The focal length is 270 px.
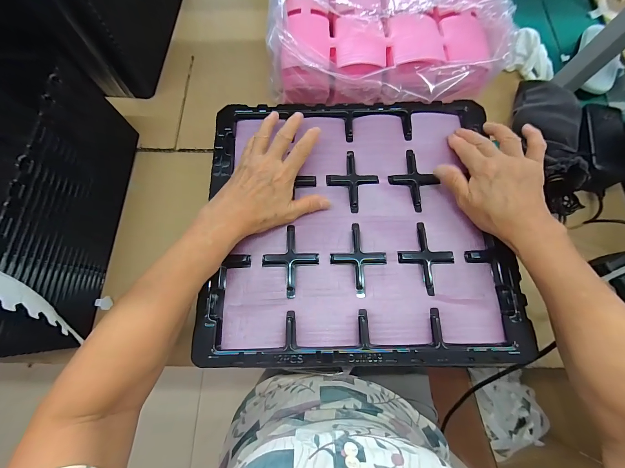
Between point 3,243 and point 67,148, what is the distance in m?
0.123

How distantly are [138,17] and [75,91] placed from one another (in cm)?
19.5

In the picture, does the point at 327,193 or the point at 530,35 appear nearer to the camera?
the point at 327,193

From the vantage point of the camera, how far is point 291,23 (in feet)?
1.282

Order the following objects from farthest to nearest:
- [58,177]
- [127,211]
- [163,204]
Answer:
[163,204] → [127,211] → [58,177]

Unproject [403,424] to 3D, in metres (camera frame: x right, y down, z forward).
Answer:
(0.127, 0.267, 0.376)

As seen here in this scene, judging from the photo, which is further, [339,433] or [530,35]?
[530,35]

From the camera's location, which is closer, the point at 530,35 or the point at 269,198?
the point at 269,198

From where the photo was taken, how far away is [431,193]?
1.152 ft

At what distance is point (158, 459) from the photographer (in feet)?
2.794

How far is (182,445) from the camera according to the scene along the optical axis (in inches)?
35.67

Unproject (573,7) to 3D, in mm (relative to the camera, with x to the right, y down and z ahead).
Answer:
(537, -465, 550)

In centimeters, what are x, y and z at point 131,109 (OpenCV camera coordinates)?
(-30.6, -21.1, 45.2)

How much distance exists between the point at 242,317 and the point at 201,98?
0.401 metres

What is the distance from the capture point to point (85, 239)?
13.63 inches

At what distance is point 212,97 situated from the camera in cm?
49.2

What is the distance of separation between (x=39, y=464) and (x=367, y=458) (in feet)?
0.835

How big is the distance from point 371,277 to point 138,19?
526 millimetres

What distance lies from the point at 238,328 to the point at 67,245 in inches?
9.08

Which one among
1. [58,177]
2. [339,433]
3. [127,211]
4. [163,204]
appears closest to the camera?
[339,433]

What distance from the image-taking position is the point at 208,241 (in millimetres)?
274

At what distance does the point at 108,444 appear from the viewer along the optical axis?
8.80 inches

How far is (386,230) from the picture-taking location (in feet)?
1.117
